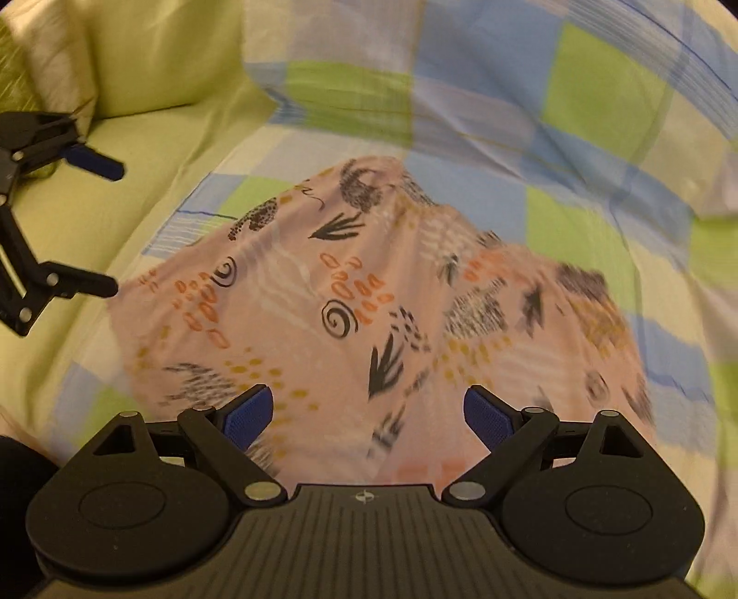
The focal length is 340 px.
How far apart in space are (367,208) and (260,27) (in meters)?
0.302

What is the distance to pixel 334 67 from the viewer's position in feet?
1.176

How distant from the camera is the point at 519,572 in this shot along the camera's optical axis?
0.122 ft

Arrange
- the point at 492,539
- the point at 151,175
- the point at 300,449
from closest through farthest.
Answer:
the point at 492,539
the point at 300,449
the point at 151,175

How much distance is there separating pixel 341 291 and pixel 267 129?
0.324m

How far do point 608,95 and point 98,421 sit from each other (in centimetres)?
66.7

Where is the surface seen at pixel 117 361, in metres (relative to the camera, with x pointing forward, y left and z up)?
(0.265, 0.234, -0.046)

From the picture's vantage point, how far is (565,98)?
1.039ft

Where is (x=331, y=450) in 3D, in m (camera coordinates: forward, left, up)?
(0.234, 0.024, -0.099)

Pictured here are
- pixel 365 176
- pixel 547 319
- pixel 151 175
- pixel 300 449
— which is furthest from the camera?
pixel 151 175

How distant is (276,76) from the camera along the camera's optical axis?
384 mm

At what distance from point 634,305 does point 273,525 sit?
1.474ft

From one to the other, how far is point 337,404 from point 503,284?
0.608 ft

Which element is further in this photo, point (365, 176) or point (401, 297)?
point (365, 176)

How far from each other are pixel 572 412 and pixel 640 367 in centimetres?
11.8

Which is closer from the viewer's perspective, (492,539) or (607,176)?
(492,539)

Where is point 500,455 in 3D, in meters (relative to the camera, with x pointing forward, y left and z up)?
(0.067, -0.029, -0.031)

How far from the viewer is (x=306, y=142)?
43.2 centimetres

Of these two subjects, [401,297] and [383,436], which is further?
[401,297]

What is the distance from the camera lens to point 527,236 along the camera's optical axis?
1.209ft

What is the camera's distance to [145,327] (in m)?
0.281

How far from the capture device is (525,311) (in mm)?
294

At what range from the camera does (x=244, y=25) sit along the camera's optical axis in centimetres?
32.2
